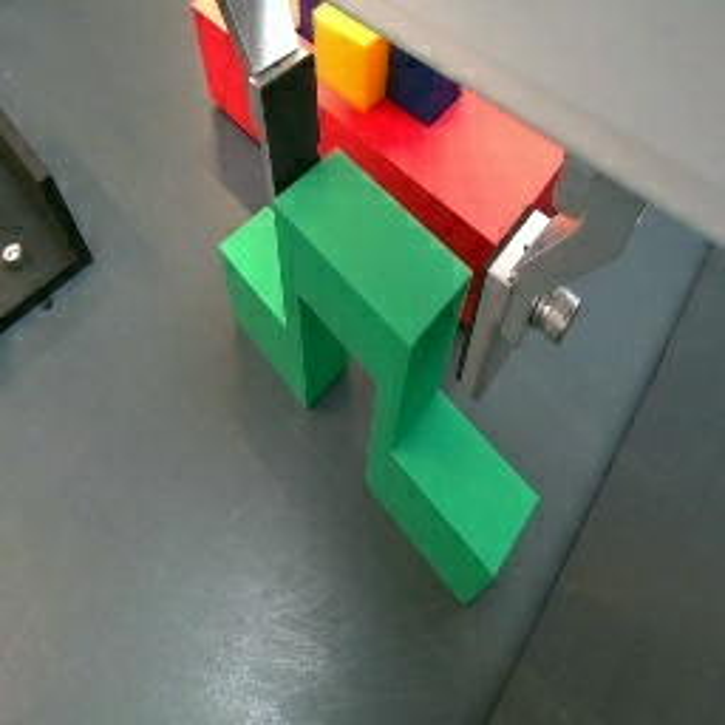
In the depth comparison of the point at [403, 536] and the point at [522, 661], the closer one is the point at [522, 661].
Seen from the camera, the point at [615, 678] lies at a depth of 15 cm.
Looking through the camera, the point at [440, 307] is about 13 cm away.
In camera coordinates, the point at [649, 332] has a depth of 26 cm.
